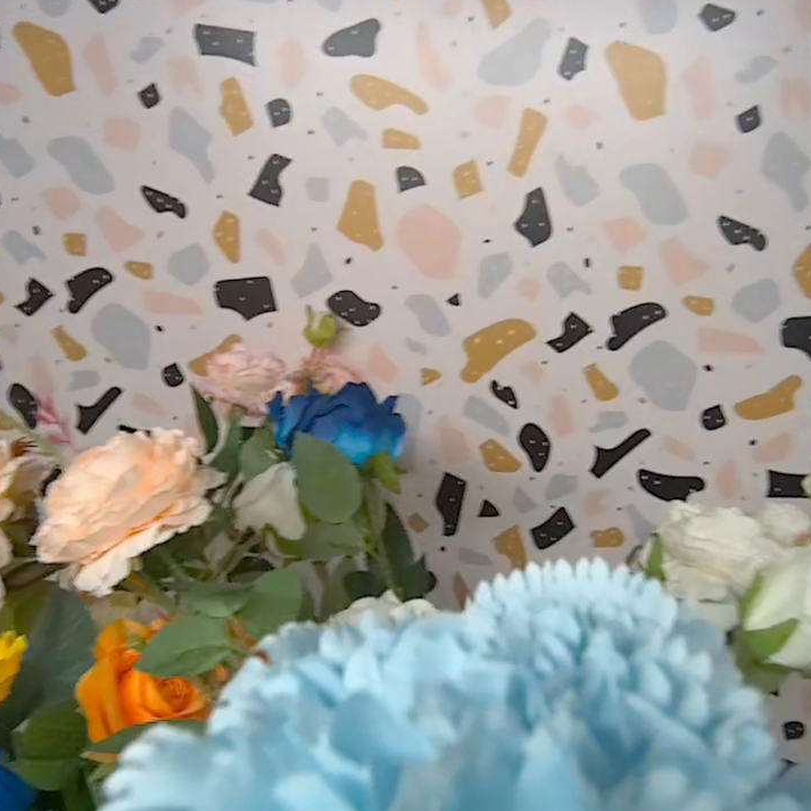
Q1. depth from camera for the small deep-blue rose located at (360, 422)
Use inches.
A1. Approximately 18 inches.

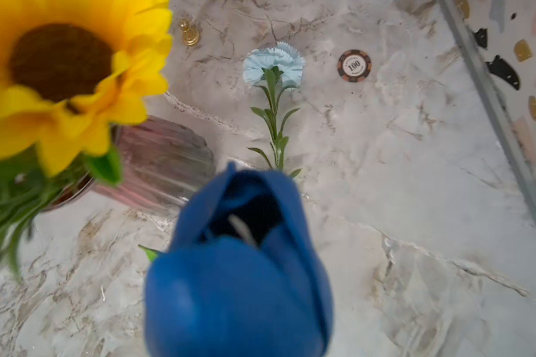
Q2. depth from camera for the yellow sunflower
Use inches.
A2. Approximately 4 inches.

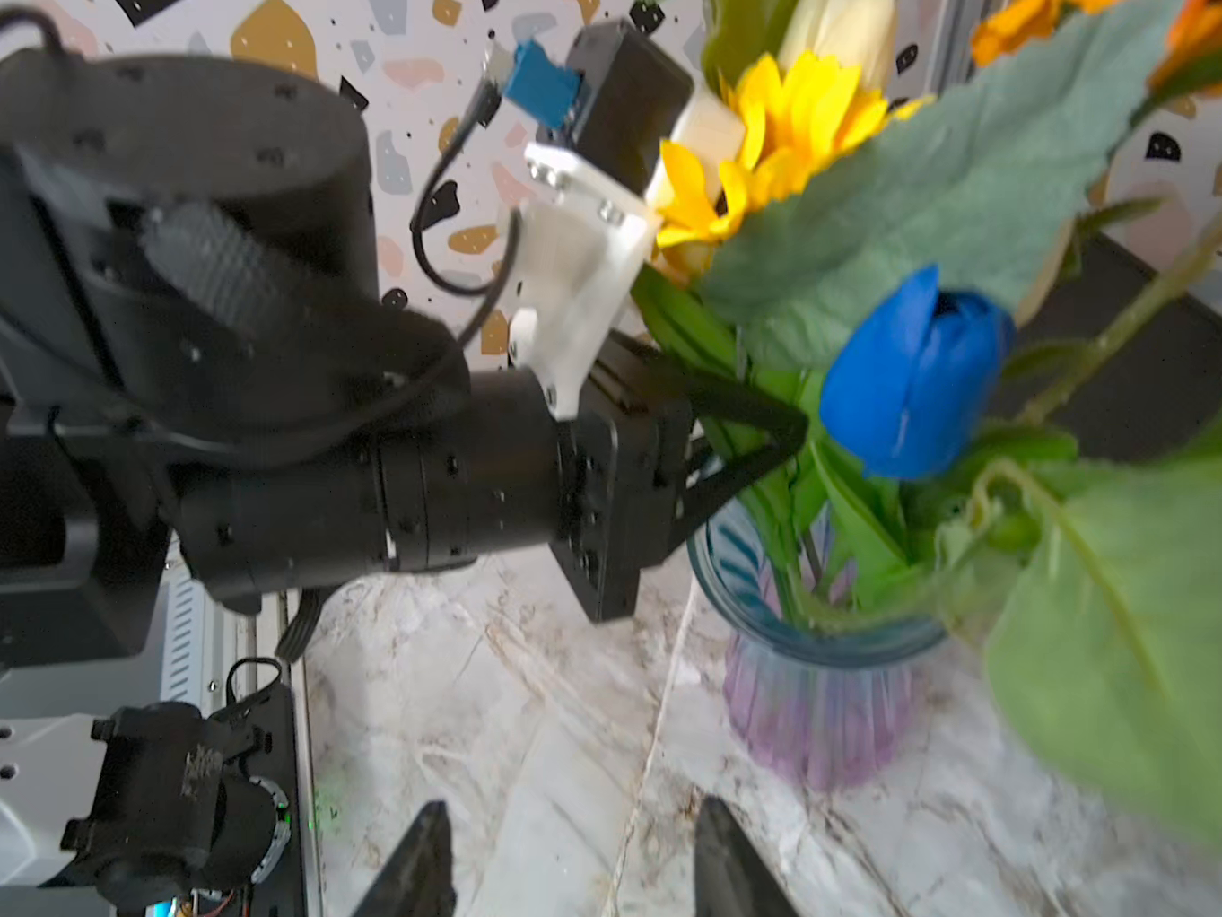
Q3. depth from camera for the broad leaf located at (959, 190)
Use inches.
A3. Approximately 5 inches.

